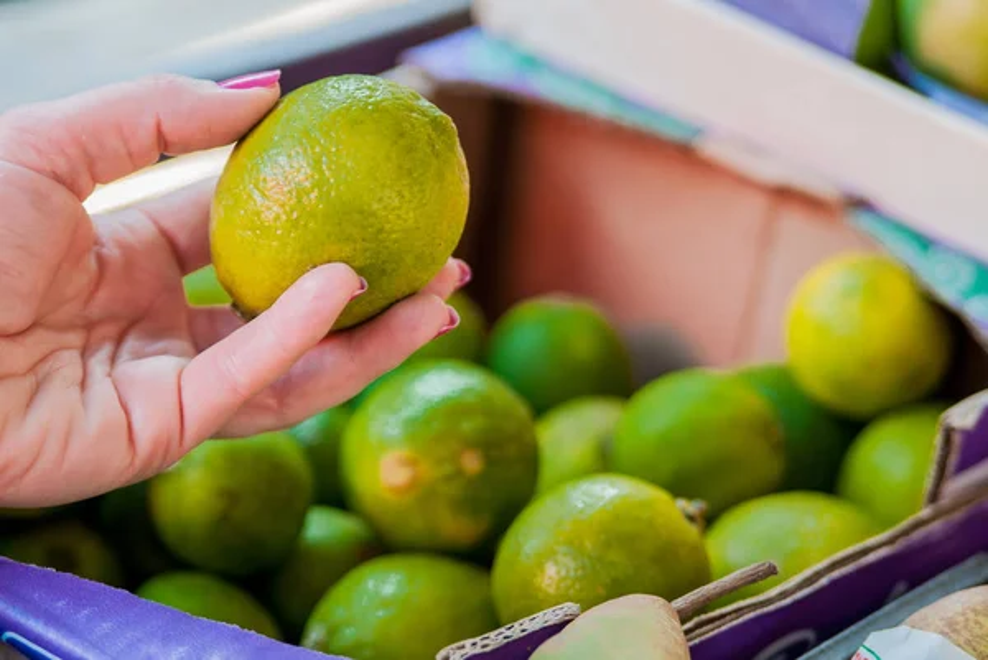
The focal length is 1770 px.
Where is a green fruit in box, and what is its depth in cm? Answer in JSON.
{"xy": [596, 548], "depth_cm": 45.4}
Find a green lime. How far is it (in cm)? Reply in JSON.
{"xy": [340, 195], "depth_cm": 41.1}
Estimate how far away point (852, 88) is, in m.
0.578
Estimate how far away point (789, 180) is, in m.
0.604
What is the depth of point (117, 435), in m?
0.427
